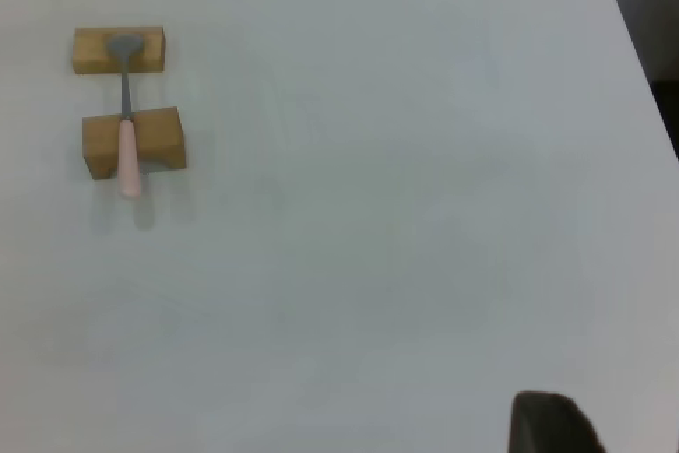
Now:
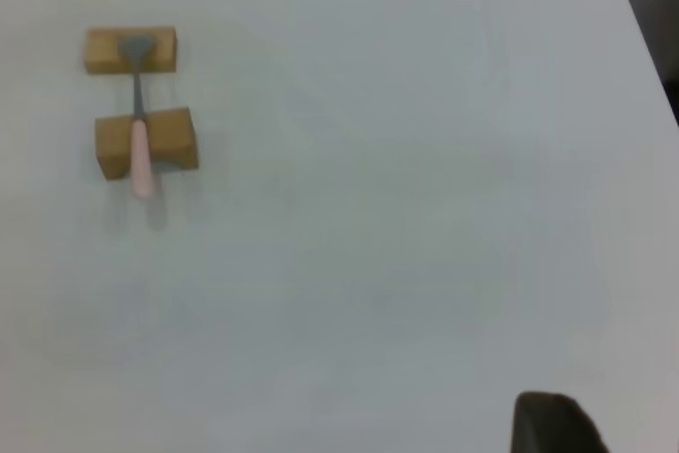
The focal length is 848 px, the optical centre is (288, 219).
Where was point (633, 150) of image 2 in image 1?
[621, 151]
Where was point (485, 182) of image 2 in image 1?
[473, 182]
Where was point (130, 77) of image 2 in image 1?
[118, 77]
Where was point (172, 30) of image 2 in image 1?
[161, 29]
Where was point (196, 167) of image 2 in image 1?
[184, 166]
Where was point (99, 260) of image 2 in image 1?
[87, 260]
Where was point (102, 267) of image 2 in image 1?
[90, 267]
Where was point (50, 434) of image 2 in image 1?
[37, 435]
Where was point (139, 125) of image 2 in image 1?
[126, 124]
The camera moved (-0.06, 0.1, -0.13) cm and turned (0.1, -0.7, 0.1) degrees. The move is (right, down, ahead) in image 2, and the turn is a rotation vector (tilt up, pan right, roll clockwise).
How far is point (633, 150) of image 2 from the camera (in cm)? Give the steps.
Same point in image 1: (621, 151)
Lens distortion: small
Corrected for the turn = (621, 151) rotated by (-0.1, 0.7, -0.1) degrees = (633, 152)
Disparity in y = 152 - 150 = 2 px, too small to triangulate
Estimated depth ≈ 57.9 cm
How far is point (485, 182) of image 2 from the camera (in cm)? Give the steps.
Same point in image 1: (473, 182)
Lens distortion: small
Corrected for the turn = (473, 182) rotated by (-0.1, 0.7, -0.1) degrees = (484, 183)
Disparity in x = 484 - 485 = -1 px, too small to triangulate
Estimated depth ≈ 56.5 cm
